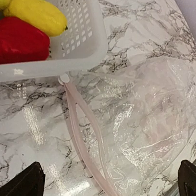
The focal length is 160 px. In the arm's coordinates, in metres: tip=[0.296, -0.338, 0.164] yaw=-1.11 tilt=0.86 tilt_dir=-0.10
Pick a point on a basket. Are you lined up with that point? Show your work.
Basket: at (77, 8)
Going straight down, the gripper lands at: (54, 147)
Gap right in the image ≈ 0.003 m
Gap up in the image ≈ 0.205 m
Image right, in the arm's axes = (cos(yaw), sin(yaw)) = (cos(-1.11), sin(-1.11)) = (0.445, -0.896)
Image up, in the arm's axes = (-sin(yaw), cos(yaw)) = (0.896, 0.445)
Move = gap right × image right + gap up × image up = 0.003 × (0.445, -0.896) + 0.205 × (0.896, 0.445) = (0.185, 0.089) m
Target = tip + move = (0.296, -0.338) + (0.185, 0.089) = (0.481, -0.249) m
Distance to move = √(0.185² + 0.089²) = 0.205 m
Lined up (within 0.02 m)? 0.205 ≥ 0.02, so no
